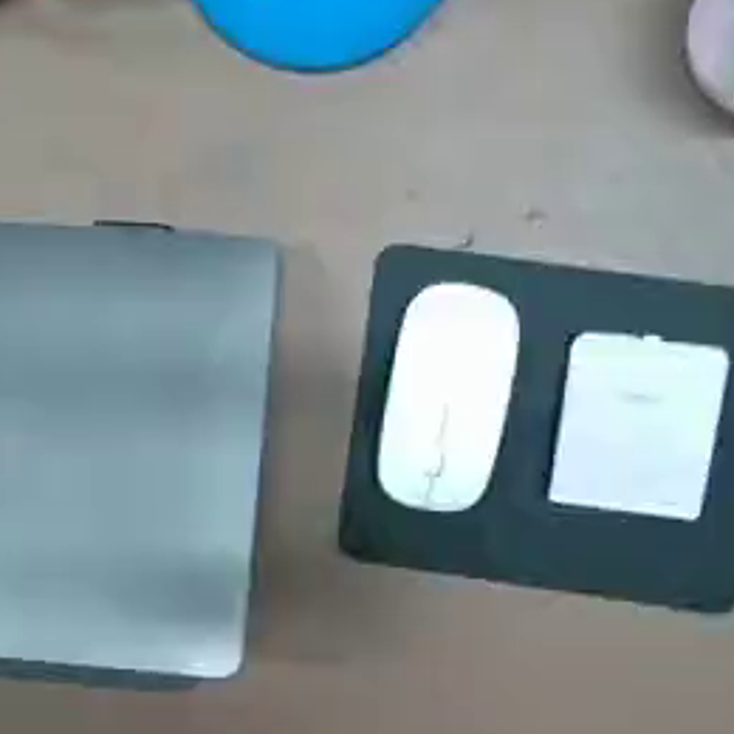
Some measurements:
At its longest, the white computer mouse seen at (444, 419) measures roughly 0.110 meters.
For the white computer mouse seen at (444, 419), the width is 0.057 meters.
